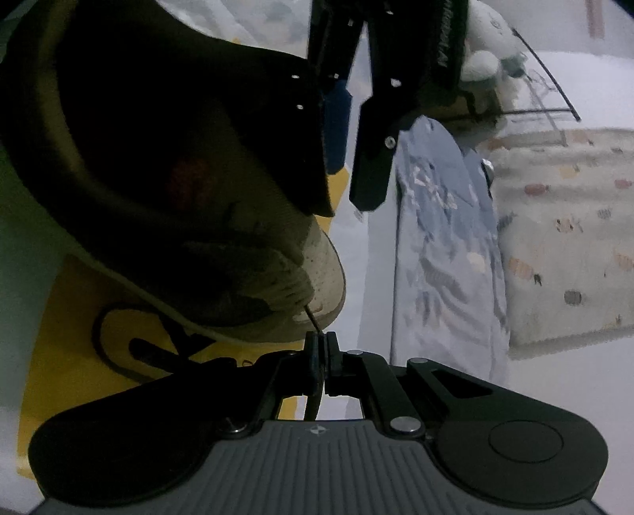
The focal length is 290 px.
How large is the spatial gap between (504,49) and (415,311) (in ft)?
4.13

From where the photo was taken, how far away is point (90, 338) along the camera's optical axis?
4.52 inches

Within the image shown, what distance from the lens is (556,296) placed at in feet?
2.92

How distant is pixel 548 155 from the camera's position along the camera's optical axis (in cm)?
105.0

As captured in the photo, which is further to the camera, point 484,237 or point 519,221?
point 519,221

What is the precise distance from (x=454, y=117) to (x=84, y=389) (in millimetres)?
1649

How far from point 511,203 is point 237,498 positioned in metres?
1.43

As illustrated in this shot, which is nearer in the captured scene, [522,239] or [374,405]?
[374,405]

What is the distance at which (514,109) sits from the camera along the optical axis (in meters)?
1.18

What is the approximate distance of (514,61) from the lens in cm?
91.2

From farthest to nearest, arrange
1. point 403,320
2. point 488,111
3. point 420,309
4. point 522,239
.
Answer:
1. point 488,111
2. point 522,239
3. point 420,309
4. point 403,320

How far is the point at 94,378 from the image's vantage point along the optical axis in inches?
4.43

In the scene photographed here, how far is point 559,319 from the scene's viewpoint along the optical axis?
2.818ft

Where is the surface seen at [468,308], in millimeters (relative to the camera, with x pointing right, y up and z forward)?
(379, -97, 663)

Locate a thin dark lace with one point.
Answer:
[311,315]

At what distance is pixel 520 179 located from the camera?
1099 millimetres

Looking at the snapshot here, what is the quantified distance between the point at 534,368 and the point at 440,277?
0.69m

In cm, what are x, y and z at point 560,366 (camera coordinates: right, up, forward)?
(94.3, -37.5, 81.2)
